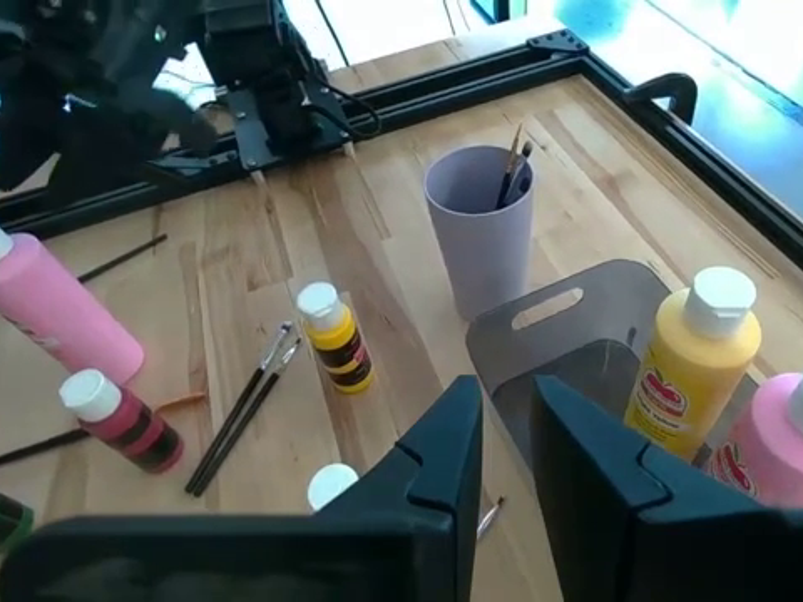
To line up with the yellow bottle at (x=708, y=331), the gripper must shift right.
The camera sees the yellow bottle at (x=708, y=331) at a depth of 24.9 centimetres.
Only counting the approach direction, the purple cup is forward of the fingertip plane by 25.0 centimetres.
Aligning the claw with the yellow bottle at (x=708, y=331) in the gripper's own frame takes 10.3 centimetres to the right and 4.5 centimetres down.
